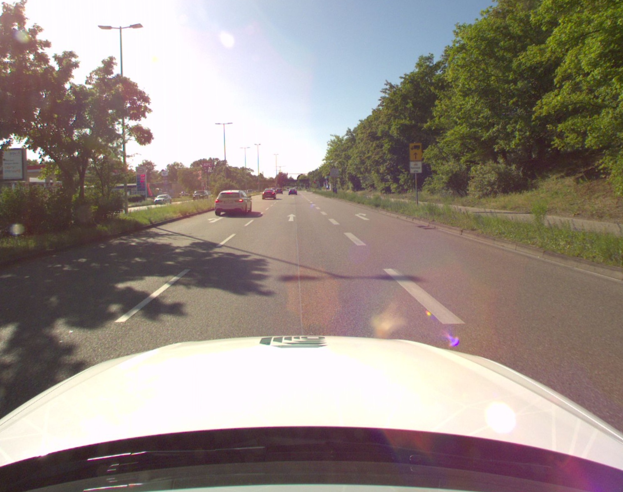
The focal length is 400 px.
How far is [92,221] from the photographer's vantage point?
14467 millimetres

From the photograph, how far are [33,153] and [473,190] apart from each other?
21169 mm

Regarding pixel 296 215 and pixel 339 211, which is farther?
pixel 339 211

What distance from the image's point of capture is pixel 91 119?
1543 cm

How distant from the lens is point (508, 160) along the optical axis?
22593mm

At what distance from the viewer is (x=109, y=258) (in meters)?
9.06

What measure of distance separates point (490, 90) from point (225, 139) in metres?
36.7

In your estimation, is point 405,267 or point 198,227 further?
point 198,227

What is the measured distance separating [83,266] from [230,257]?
3.02m

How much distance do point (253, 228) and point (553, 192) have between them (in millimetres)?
12594

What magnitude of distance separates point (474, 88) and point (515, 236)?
566 inches

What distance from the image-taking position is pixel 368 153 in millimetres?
46646

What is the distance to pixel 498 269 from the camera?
24.5 feet

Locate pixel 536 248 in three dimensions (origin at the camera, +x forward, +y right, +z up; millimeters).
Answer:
(8977, 4809, -8)

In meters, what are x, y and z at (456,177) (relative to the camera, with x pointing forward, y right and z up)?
(25.86, 9.25, 4.43)

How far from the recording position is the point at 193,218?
68.4 ft

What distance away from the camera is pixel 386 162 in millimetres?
39543

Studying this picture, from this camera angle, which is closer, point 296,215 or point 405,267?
point 405,267

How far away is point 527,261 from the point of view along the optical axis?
326 inches

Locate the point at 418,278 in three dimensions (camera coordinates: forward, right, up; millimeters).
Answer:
(6935, 1763, -495)

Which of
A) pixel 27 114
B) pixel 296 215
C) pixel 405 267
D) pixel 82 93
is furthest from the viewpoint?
pixel 296 215

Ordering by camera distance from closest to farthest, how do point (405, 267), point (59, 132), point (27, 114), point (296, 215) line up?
point (405, 267) → point (27, 114) → point (59, 132) → point (296, 215)

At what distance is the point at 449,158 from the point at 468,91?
5.55 m
